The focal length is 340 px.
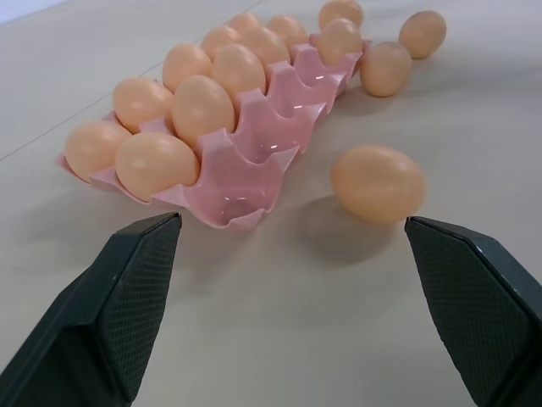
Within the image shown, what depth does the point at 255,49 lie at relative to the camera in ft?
0.79

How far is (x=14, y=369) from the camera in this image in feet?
0.17

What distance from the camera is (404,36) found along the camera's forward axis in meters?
0.28

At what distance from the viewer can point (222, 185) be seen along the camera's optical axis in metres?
0.18

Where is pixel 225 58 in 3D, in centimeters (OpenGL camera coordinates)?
(-2.9, 9.4, -21.5)

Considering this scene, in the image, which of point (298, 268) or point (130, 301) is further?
point (298, 268)

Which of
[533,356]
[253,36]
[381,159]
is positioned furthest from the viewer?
[253,36]

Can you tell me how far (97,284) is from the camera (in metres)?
0.06

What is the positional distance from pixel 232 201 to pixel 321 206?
5.1cm

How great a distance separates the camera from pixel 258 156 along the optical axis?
198 millimetres

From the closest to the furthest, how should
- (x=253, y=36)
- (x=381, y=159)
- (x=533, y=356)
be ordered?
(x=533, y=356)
(x=381, y=159)
(x=253, y=36)

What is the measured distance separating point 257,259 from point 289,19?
212mm

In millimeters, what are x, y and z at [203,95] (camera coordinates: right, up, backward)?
(-37, 61, -186)

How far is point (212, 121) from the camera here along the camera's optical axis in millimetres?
184

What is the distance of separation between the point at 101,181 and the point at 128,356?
0.427 feet

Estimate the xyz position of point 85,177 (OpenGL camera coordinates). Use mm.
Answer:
(-104, 15, -185)

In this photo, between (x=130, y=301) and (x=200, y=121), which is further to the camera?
(x=200, y=121)

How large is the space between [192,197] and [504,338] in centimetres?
13.5

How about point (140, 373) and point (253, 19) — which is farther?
point (253, 19)

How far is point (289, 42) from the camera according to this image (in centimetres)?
26.7

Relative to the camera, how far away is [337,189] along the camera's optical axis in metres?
0.18

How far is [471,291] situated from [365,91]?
23.3 cm

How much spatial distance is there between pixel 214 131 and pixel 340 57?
5.21 inches
